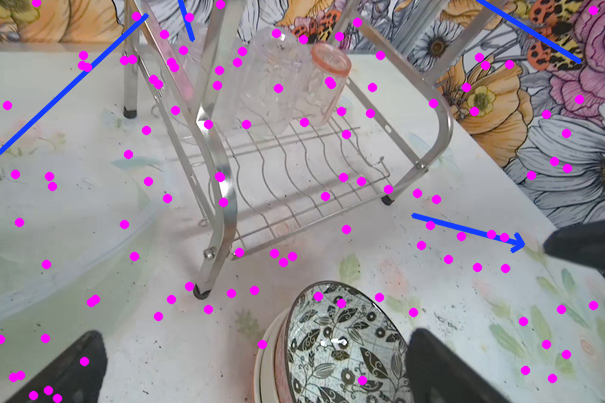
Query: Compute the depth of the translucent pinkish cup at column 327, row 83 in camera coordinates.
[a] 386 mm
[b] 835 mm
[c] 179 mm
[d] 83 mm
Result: a
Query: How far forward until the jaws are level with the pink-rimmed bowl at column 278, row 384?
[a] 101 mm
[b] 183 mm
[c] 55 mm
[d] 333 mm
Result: c
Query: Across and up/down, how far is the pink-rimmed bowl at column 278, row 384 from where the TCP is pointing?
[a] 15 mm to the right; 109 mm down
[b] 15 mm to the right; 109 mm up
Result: a
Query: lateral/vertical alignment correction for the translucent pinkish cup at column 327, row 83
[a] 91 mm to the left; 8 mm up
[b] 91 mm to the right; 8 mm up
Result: b
